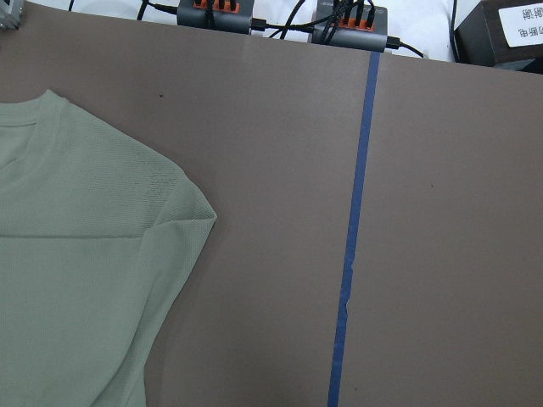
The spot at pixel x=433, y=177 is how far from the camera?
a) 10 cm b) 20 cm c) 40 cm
c)
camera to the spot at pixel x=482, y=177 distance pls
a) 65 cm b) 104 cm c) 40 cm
c)
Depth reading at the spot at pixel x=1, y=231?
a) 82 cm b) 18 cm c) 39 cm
c)
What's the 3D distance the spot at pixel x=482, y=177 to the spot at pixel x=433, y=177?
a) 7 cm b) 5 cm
b)
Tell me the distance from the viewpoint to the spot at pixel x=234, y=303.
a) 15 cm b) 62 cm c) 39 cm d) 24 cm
c)
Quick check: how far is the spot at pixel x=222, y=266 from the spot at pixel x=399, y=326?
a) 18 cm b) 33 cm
a)
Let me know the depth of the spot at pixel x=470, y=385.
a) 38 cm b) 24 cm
a)
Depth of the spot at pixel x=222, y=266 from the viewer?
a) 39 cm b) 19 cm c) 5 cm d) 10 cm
a)
